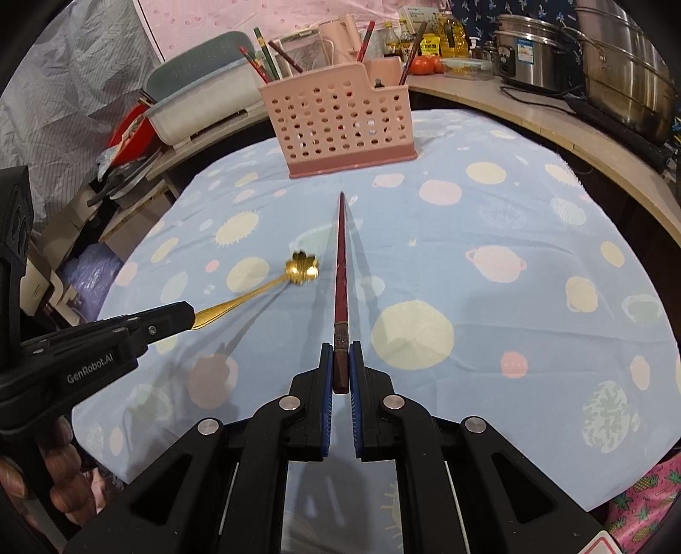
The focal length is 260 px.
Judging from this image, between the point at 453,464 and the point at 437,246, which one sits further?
the point at 437,246

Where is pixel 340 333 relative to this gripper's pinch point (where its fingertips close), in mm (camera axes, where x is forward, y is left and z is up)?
(3, 2, 13)

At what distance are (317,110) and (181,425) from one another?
1.191 ft

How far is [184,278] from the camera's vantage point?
27.3 cm

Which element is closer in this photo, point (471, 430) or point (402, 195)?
point (471, 430)

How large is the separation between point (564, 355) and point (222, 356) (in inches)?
10.04

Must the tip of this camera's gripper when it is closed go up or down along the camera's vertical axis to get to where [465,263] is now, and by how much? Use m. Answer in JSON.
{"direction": "up", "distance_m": 0.056}

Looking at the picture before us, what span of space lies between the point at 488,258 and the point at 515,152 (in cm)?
24.7

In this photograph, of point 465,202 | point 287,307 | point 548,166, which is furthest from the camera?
point 548,166

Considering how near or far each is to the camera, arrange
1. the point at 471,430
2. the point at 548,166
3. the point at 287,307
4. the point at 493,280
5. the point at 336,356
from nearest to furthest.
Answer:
1. the point at 471,430
2. the point at 336,356
3. the point at 493,280
4. the point at 287,307
5. the point at 548,166

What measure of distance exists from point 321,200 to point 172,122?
684 millimetres

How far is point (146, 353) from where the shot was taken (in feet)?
0.70

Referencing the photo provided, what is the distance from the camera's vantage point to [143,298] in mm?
274

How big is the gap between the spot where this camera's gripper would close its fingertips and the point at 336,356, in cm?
1.0

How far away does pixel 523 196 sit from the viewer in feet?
0.76

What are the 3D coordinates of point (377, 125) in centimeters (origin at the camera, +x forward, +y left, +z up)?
(29.1, -4.5, 20.7)

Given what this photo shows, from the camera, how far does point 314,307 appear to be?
203 millimetres

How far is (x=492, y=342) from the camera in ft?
0.49

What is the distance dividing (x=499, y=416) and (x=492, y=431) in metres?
0.08

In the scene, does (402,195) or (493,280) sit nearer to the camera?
(493,280)

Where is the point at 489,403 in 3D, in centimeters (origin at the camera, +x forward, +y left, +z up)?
(12.7, -8.6, -6.9)

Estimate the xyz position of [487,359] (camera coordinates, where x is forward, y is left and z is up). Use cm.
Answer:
(14.4, -9.2, -4.6)

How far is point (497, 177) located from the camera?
0.26 meters

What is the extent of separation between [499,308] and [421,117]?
47.0cm

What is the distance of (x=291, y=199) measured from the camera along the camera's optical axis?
0.32 meters

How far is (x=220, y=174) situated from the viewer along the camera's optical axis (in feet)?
1.57

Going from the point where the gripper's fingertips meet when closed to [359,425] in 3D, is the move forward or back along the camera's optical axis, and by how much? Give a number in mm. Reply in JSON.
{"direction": "back", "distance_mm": 56}
